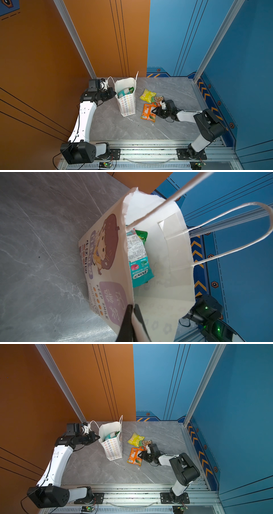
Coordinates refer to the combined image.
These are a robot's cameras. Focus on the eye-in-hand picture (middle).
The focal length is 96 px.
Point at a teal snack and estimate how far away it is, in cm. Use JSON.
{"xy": [139, 269], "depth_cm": 23.0}
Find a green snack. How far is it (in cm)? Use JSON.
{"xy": [141, 234], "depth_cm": 27.4}
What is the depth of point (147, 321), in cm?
18.9
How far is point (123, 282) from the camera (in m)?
0.101
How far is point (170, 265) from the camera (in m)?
0.243
